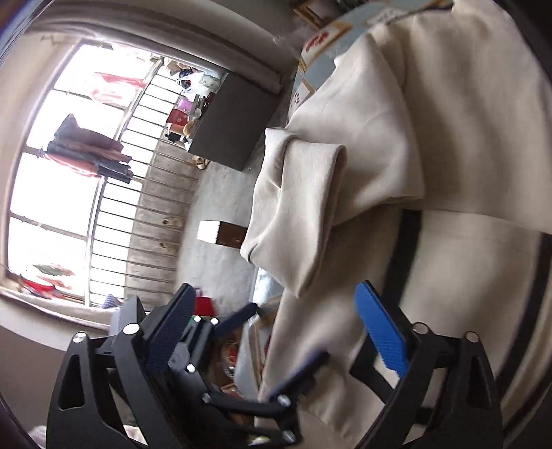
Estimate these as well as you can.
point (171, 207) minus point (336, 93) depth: 1968mm
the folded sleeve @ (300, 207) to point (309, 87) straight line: 209mm
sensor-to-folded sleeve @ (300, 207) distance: 165mm
